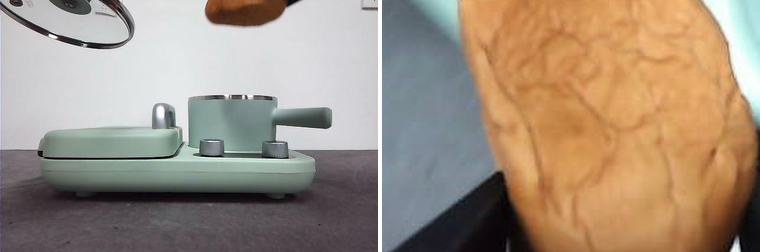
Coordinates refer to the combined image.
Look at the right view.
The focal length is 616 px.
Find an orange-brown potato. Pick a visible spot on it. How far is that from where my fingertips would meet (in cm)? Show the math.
Where the fingertips would meet: at (625, 191), depth ≈ 12.3 cm
Orange-brown potato: at (603, 100), depth ≈ 10.5 cm
Ahead = object depth - fingertip depth = 10.5 - 12.3 = -1.8 cm
Right of the fingertips ≈ -0.4 cm
Down from the fingertips ≈ -2.0 cm
Total distance = sqrt(ahead^2 + right^2 + down^2) = sqrt((-1.8)^2 + (-0.4)^2 + (-2.0)^2) = 2.7 cm
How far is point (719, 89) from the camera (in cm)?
10.9
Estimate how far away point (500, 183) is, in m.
0.115
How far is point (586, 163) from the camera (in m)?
0.101
